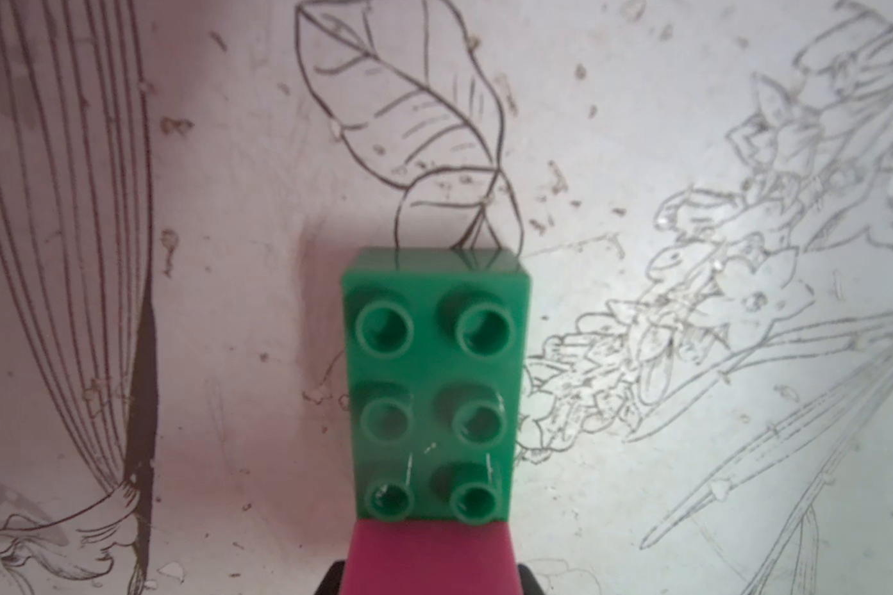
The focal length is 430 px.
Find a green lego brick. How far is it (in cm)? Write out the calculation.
Position in the image: (436, 306)
Endpoints: (348, 383), (520, 388)
Size in pixels = sqrt((520 - 348)**2 + (388 - 383)**2) = 172 px
True size ~ 3.3 cm
Depth = focal length * true size / size in pixels = 430 * 3.3 / 172 = 8.2 cm
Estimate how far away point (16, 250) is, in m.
0.091
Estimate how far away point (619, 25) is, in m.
0.073
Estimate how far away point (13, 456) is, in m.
0.110
